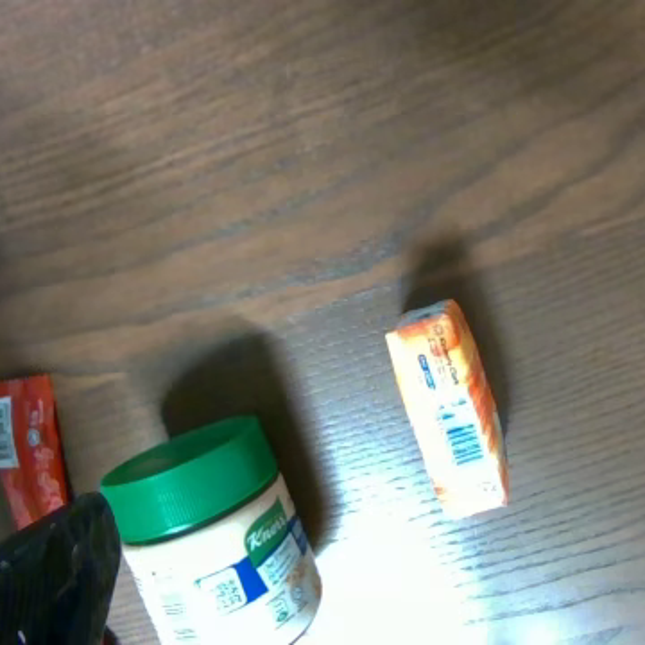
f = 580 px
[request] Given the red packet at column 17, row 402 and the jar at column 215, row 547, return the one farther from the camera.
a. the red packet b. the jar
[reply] a.
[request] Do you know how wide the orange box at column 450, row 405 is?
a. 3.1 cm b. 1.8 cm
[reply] a.
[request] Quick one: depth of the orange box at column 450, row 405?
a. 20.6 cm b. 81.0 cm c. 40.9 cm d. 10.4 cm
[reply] a.
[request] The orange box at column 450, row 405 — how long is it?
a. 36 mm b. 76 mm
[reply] b.
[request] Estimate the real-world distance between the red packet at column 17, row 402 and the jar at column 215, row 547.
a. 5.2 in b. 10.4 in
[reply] a.
